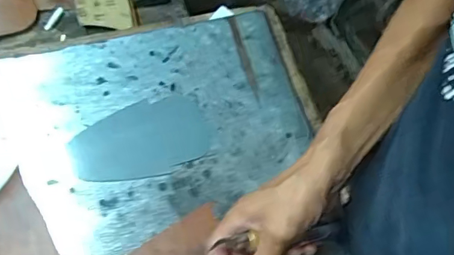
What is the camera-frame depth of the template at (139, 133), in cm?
53.0
